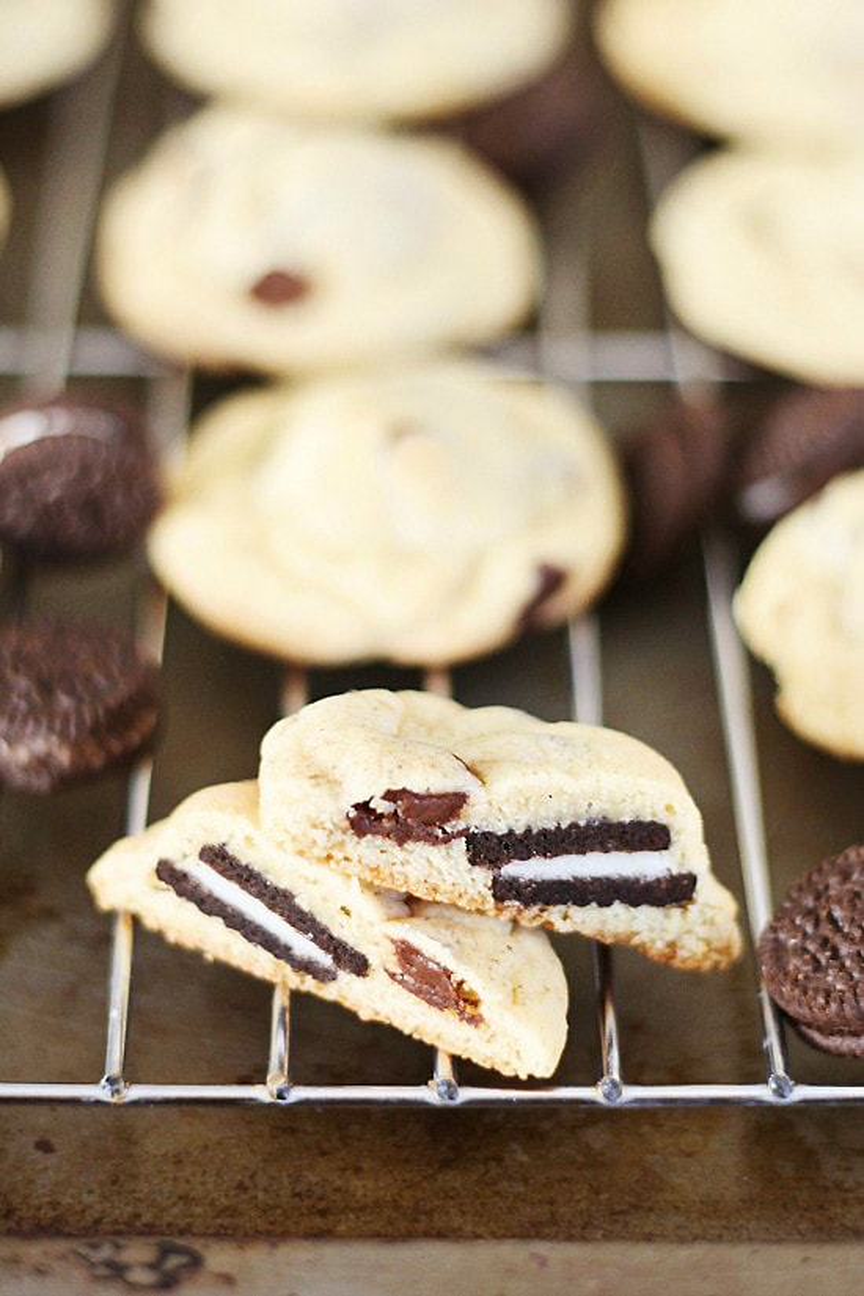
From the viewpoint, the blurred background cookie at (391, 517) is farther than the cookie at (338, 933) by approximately 8cm.
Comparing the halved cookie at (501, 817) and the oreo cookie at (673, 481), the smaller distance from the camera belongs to the halved cookie.
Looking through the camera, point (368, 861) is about 37cm away.
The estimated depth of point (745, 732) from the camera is 45cm.
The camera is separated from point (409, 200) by 53cm.
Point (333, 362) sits 51cm from the camera.
